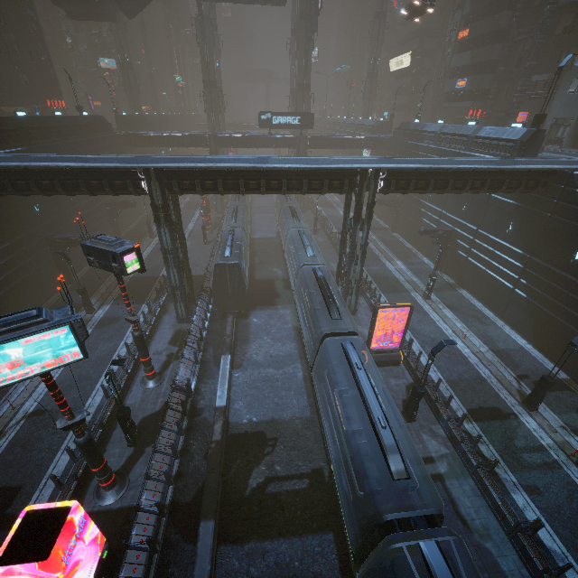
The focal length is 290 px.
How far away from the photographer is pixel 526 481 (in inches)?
541

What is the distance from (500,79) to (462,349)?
3671cm

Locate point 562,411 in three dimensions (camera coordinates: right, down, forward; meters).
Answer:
(16.17, 7.24, 17.11)

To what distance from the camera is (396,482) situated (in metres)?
10.5

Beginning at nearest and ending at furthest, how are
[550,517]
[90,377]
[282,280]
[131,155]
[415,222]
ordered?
1. [550,517]
2. [90,377]
3. [131,155]
4. [282,280]
5. [415,222]

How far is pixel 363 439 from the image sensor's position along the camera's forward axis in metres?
12.1

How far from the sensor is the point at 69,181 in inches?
669

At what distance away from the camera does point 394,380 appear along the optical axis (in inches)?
742

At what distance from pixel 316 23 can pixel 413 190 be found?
36726 mm

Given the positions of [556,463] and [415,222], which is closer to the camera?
[556,463]

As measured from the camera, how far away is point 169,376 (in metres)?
18.8

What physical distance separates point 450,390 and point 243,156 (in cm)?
2086

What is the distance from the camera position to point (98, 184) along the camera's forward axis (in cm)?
1719

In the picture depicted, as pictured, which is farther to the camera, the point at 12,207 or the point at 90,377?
the point at 12,207

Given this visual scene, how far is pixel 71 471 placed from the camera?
13.6 metres

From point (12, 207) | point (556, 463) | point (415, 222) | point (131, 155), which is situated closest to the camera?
point (556, 463)

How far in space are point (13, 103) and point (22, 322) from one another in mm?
46598

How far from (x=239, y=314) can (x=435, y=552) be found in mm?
21242

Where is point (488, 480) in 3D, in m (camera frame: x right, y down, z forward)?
(8.87, 8.51, 12.88)

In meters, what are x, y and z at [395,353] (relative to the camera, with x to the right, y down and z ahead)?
(7.21, 4.38, 19.62)

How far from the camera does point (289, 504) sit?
45.0 ft

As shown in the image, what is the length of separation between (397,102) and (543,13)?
33.4 metres

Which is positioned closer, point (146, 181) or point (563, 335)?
point (146, 181)
